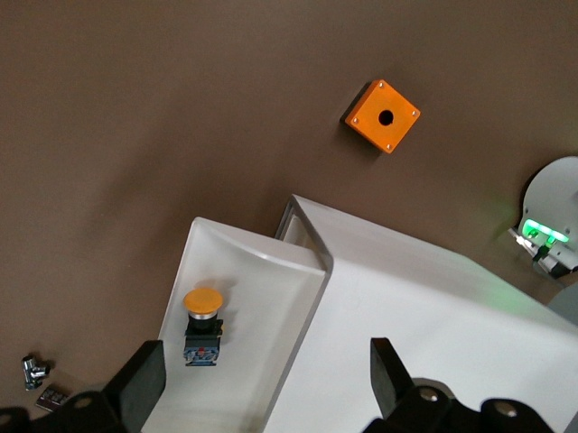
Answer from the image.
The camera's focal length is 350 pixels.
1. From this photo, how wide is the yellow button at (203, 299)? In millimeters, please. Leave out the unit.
27
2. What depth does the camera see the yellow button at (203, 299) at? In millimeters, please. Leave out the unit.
351
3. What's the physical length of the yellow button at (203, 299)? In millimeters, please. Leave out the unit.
39
